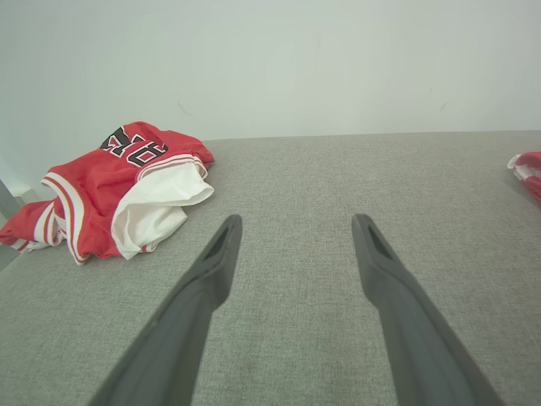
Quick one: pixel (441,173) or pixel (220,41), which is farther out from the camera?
pixel (220,41)

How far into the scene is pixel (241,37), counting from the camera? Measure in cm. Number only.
57.1

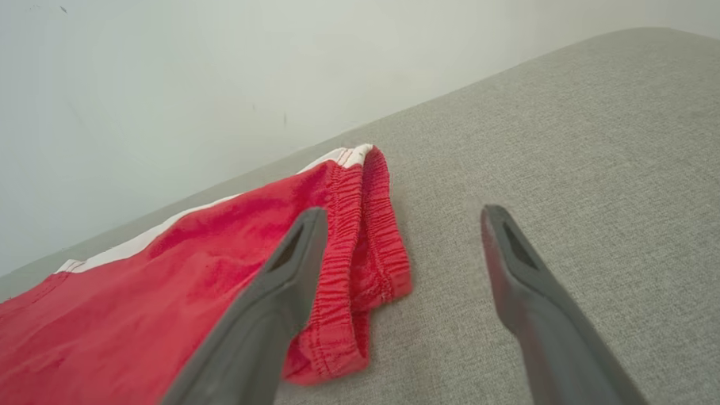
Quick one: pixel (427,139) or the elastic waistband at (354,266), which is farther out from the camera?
pixel (427,139)

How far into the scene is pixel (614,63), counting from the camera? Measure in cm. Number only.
32.6

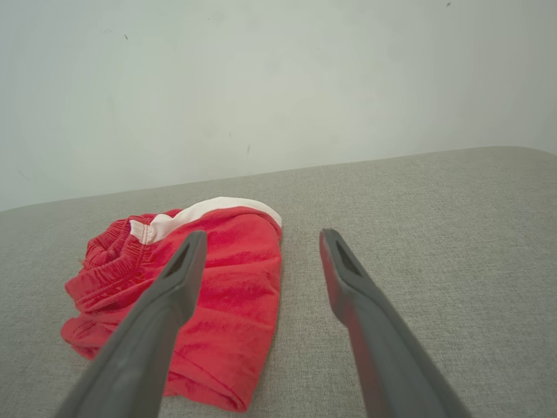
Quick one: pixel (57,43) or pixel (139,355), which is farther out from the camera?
pixel (57,43)

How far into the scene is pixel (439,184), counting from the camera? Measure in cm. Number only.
33.8

